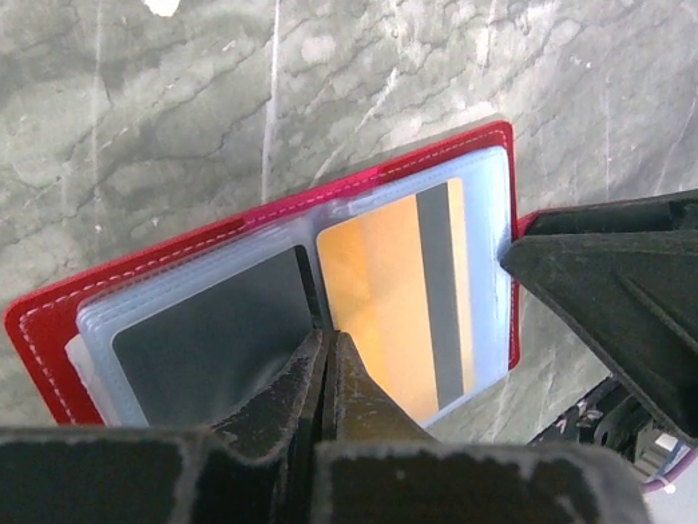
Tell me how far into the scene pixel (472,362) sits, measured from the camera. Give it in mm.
196 millimetres.
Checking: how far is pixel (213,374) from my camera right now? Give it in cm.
About 13.3 centimetres.
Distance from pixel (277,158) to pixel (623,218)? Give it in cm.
Roughly 12.4 centimetres.
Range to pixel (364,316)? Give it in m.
Roughly 0.158 metres from the viewpoint.
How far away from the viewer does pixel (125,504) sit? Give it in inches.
Looks like 1.2 inches.
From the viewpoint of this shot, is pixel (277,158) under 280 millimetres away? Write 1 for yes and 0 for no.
1
